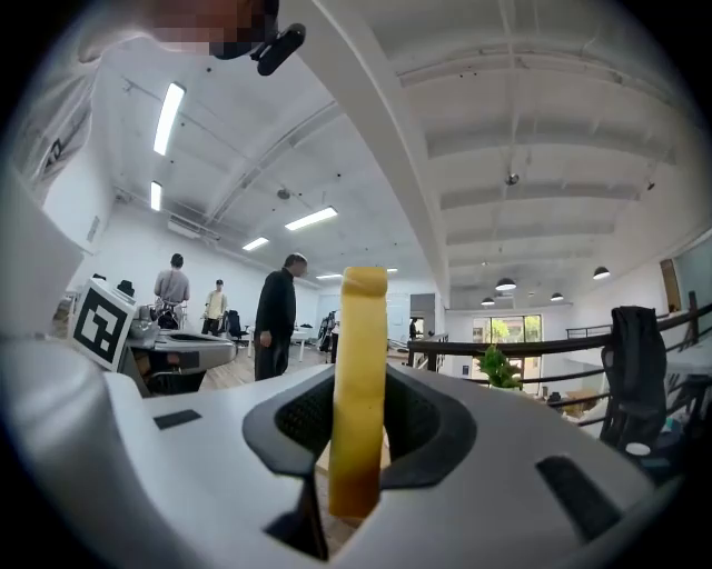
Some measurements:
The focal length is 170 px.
Of the surface at column 434, row 186 and the surface at column 316, row 146, the one sitting further away is the surface at column 434, row 186.
Between the surface at column 316, row 146 and the surface at column 474, row 143, the distance is 2.41 m.
The z-distance from the camera to the surface at column 474, row 143 is 1.73 m.
Along the camera's viewing axis, the surface at column 323, row 179 is 2.96 m out.
The camera is separated from the surface at column 233, row 179 by 2.57 m.
